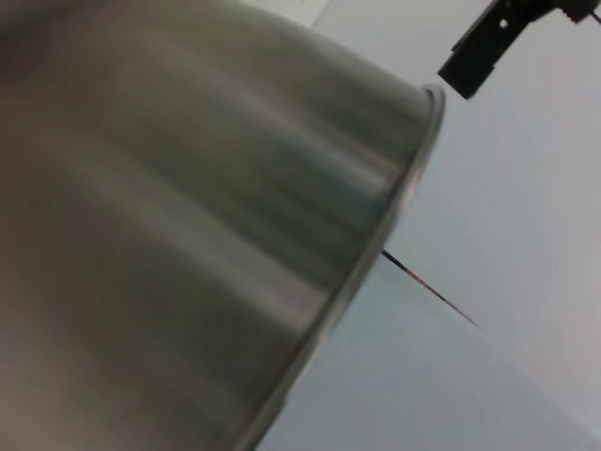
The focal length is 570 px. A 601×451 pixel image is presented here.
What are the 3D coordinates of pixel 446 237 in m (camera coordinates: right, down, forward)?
(0.208, 0.016, 0.846)

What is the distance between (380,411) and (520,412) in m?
0.281

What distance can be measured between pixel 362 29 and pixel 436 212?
278 mm

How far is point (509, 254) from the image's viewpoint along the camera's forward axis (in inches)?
32.53

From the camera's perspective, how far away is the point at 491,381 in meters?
0.843

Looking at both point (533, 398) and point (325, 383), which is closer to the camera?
point (325, 383)

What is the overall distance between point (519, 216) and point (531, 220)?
0.61 inches

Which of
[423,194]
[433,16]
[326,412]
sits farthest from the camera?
[423,194]

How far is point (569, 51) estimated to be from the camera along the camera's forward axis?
0.681 meters

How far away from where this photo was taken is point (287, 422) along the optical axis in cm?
58.4

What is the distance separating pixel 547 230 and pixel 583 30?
0.868ft

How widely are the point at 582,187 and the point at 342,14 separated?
0.387 m

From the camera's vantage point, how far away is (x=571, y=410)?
0.862 m

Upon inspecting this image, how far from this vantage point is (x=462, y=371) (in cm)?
81.8

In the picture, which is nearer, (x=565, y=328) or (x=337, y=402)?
(x=337, y=402)

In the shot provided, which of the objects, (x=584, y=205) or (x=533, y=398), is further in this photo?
(x=533, y=398)

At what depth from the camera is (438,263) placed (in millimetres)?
872

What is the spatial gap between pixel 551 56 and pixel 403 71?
0.179 m

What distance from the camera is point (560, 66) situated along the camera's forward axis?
692mm

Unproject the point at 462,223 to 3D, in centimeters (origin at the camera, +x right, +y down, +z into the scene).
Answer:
(22.6, -0.5, 82.7)

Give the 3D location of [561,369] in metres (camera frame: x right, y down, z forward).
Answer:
(0.392, 0.220, 0.885)

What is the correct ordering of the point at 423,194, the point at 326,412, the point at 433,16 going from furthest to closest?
the point at 423,194 → the point at 433,16 → the point at 326,412

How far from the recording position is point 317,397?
2.062 ft
